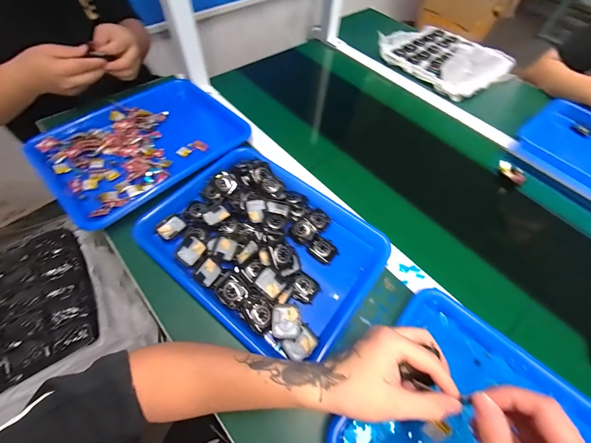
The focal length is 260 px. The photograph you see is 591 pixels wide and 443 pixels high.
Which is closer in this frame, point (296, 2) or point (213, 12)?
point (213, 12)

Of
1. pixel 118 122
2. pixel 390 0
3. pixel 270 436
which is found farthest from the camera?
pixel 390 0

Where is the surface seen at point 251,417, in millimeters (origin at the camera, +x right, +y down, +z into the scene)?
(-53, 234, 305)

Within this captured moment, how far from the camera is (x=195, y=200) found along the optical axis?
0.427 m

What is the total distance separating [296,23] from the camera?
1337 mm

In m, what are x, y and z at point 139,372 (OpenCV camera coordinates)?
(-0.161, 0.156, 0.264)

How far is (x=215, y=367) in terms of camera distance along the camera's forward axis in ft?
0.876

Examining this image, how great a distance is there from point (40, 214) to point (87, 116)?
94.6 cm

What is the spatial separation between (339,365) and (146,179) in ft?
1.363

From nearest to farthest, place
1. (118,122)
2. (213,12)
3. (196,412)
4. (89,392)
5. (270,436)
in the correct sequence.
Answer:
(89,392)
(196,412)
(270,436)
(118,122)
(213,12)

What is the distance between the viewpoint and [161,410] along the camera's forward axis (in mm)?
259

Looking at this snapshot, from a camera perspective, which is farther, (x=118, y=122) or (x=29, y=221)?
(x=29, y=221)

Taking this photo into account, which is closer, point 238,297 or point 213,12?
point 238,297

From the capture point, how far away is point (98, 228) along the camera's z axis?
38.2cm

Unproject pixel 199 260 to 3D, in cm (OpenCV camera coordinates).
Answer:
(-14.2, 5.8, 37.8)

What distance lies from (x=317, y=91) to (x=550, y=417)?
899mm

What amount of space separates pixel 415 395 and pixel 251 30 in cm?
150.8

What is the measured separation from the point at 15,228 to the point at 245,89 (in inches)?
45.54

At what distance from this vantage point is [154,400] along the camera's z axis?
0.255 m

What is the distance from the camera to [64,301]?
43.8 cm

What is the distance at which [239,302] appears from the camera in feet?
1.127

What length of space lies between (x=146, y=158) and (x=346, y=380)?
0.473 metres

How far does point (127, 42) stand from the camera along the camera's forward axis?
1.719 feet
